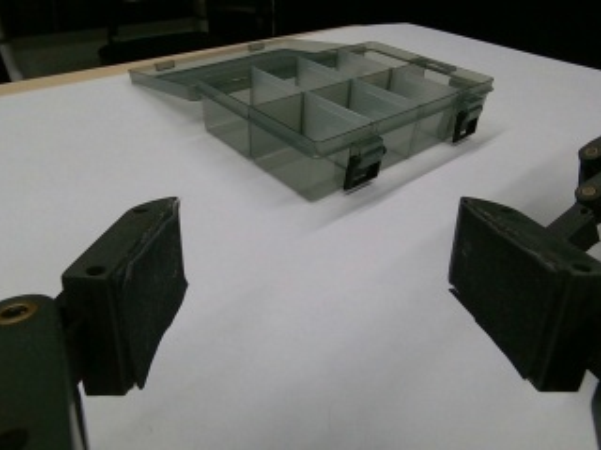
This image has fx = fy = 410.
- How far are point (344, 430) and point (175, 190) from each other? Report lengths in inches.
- 7 inches
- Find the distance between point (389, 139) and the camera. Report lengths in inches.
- 11 inches
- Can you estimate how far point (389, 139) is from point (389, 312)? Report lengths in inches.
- 5 inches
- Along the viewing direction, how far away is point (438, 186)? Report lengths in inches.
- 11 inches
